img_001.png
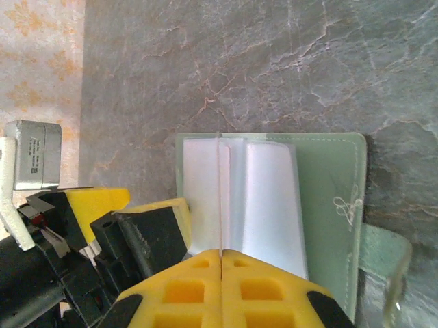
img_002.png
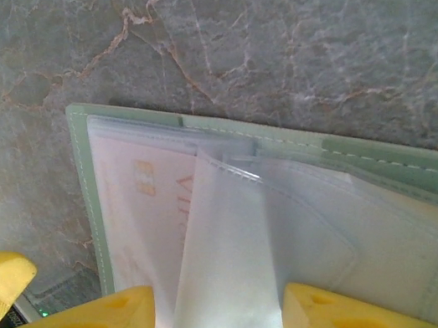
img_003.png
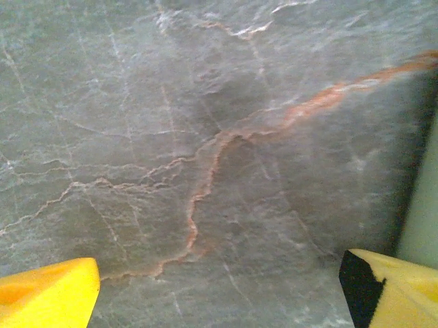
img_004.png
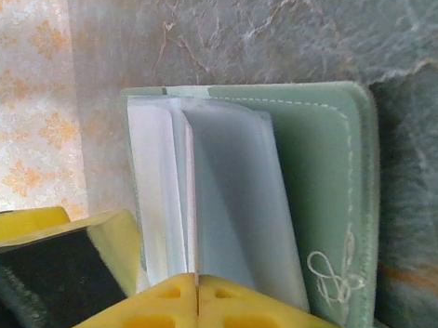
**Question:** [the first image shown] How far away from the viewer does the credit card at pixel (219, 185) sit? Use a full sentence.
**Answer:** The credit card at pixel (219, 185) has a depth from the camera of 18 centimetres.

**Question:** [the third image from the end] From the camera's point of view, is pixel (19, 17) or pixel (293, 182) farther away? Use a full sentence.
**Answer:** Seen from the camera, of pixel (293, 182) and pixel (19, 17) the further one is pixel (19, 17).

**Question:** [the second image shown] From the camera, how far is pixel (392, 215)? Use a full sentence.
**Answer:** Pixel (392, 215) has a depth from the camera of 7 centimetres.

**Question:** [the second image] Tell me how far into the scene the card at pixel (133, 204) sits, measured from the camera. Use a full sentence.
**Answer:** The distance from the camera to the card at pixel (133, 204) is 12 centimetres.

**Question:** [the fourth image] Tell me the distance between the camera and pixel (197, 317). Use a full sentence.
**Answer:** The camera sees pixel (197, 317) at a depth of 7 centimetres.

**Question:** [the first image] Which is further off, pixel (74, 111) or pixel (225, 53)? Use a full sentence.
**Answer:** Comparing how far pixel (74, 111) and pixel (225, 53) are from the camera, the farther is pixel (74, 111).

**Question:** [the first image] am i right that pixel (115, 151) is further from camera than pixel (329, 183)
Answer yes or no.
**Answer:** yes

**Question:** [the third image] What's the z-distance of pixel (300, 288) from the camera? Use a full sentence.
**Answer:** Pixel (300, 288) sits 10 centimetres from the camera.

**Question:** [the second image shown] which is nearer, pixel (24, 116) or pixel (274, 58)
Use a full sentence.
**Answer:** When pixel (24, 116) and pixel (274, 58) are compared by distance to the camera, the closer is pixel (274, 58).

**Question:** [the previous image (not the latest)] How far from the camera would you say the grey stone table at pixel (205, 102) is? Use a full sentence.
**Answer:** From where the picture was taken, the grey stone table at pixel (205, 102) is about 9 centimetres away.

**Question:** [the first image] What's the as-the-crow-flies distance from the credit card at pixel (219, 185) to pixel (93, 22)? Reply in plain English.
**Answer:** Straight-line distance, the credit card at pixel (219, 185) to pixel (93, 22): 46 centimetres.

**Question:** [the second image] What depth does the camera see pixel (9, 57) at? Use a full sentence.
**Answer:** Pixel (9, 57) lies at roughly 17 centimetres from the camera.

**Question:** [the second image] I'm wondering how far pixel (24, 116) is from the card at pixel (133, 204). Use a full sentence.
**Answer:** Pixel (24, 116) lies at a distance from the card at pixel (133, 204) of about 11 centimetres.

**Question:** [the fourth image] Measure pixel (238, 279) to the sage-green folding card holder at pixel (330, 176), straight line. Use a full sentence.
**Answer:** Pixel (238, 279) and the sage-green folding card holder at pixel (330, 176) sit about 5 centimetres from each other.

